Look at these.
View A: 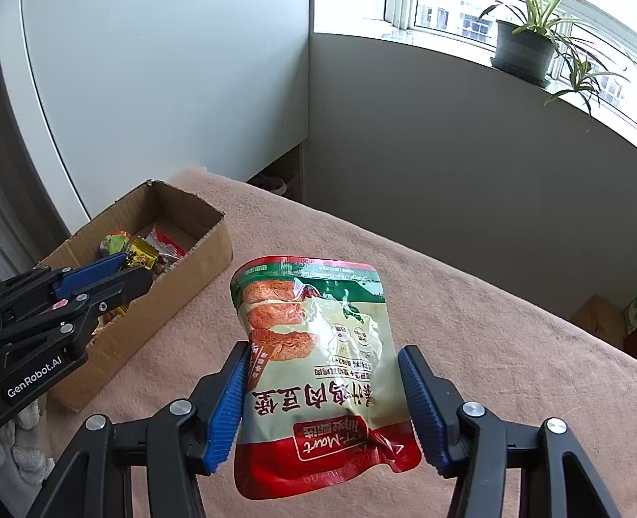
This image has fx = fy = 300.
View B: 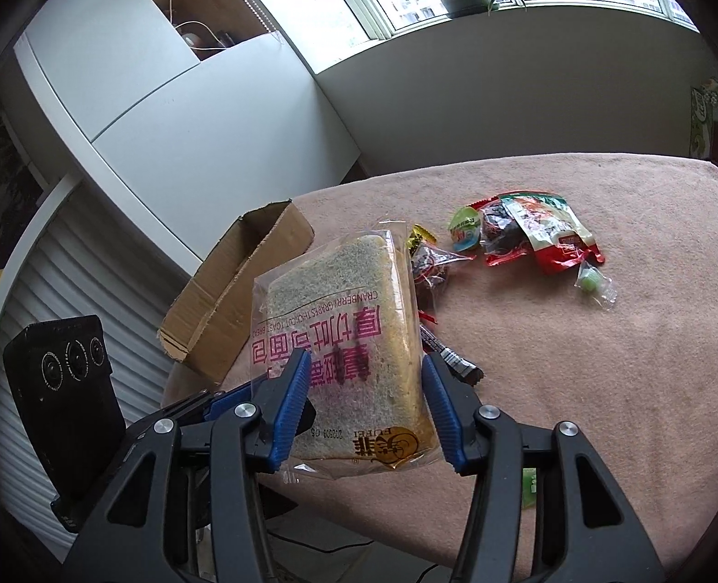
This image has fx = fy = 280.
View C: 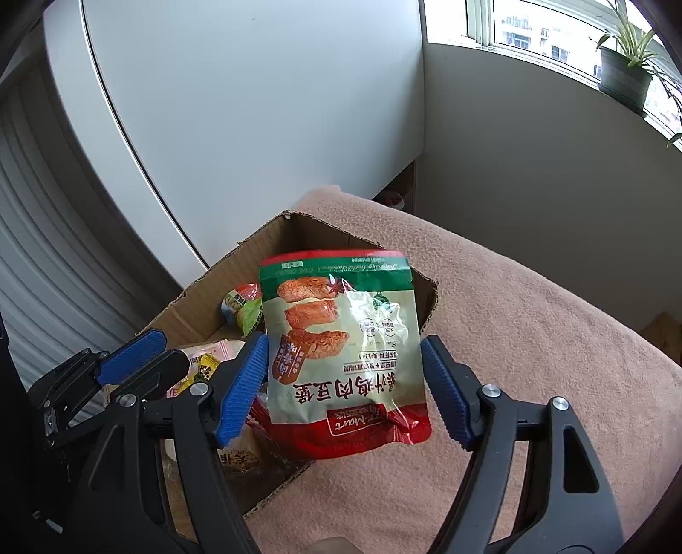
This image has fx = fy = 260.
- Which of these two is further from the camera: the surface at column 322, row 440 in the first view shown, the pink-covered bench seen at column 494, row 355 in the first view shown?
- The pink-covered bench seen at column 494, row 355 in the first view shown is further away.
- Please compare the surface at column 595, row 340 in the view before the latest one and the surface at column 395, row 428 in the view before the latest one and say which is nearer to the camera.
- The surface at column 395, row 428 in the view before the latest one is nearer.
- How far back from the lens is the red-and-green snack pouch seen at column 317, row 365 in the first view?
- Depth: 10 centimeters.
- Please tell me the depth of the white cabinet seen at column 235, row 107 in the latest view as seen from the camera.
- Roughly 22 centimeters.
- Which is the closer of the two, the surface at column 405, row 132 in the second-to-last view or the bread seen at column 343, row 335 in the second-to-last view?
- It looks like the bread seen at column 343, row 335 in the second-to-last view is nearer.
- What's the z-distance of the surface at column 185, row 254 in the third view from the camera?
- The depth is 25 centimeters.
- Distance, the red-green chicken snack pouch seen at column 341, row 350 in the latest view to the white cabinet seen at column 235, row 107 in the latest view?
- Somewhere around 26 centimeters.
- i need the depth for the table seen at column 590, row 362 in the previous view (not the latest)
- Looks like 13 centimeters.
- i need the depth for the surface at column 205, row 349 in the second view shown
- It's 28 centimeters away.
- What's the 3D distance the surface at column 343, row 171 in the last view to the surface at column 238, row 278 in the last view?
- ~28 centimeters
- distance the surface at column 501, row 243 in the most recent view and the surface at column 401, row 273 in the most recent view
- That's roughly 71 centimeters.
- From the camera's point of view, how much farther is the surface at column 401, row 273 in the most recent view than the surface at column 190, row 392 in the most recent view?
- By about 5 centimeters.
